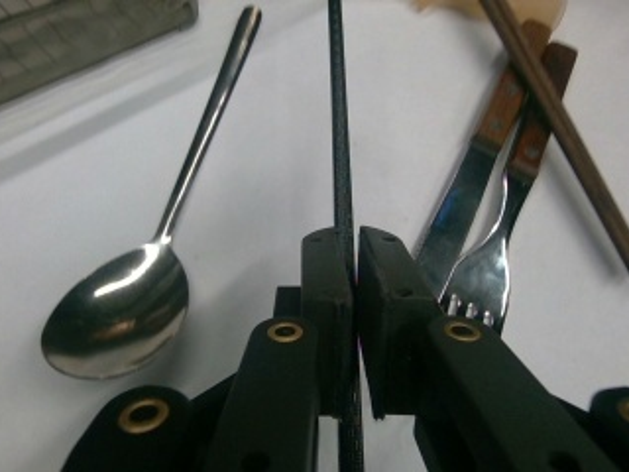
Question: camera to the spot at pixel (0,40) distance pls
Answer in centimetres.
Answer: It's about 14.5 centimetres away.

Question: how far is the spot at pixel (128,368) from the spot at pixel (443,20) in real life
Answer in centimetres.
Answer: Estimated: 23.1 centimetres.

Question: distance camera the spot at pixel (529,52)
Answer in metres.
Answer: That's 0.202 metres.

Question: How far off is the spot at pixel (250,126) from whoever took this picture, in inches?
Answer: 7.1 inches or so.

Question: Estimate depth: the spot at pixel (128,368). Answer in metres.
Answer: It's about 0.113 metres away.

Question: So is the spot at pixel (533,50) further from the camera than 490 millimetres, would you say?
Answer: No.

